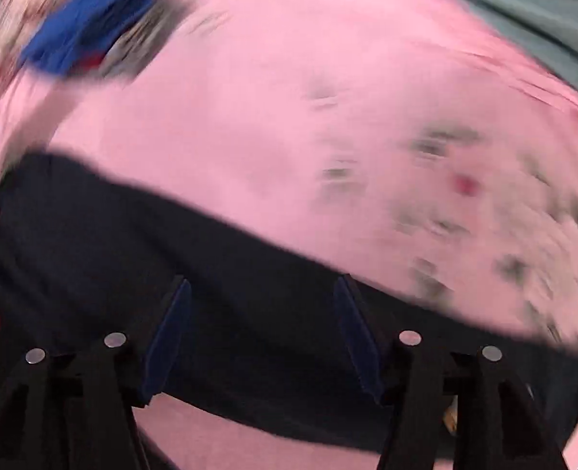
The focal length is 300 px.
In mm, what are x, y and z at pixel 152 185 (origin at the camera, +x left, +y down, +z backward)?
(125, -44, -251)

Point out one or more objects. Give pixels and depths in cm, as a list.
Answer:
- pants (182, 258): 22.4 cm
- sheet (293, 108): 25.3 cm

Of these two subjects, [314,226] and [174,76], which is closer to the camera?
[314,226]

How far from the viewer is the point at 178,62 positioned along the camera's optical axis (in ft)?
0.94

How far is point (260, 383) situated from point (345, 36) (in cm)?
33.5

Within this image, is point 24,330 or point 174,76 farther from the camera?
point 174,76

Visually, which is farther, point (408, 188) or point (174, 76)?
point (174, 76)

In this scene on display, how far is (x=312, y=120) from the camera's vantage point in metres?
0.25

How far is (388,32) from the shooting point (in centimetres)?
25.7

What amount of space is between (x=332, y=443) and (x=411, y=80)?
32.2 centimetres

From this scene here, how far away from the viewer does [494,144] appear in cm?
22.0

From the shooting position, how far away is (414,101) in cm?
23.9

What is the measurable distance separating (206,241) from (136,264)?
62 millimetres

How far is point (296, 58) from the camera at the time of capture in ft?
0.87

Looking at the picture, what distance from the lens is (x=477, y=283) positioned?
20.2cm

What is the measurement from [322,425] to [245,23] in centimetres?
41.2

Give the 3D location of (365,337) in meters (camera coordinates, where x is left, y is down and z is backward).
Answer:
(-0.024, 0.032, -0.086)

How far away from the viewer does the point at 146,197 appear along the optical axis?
245mm
